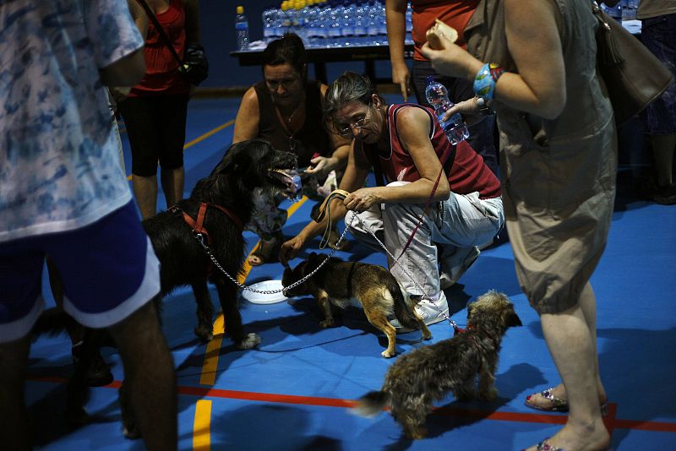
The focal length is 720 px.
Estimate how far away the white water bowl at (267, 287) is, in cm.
405.5
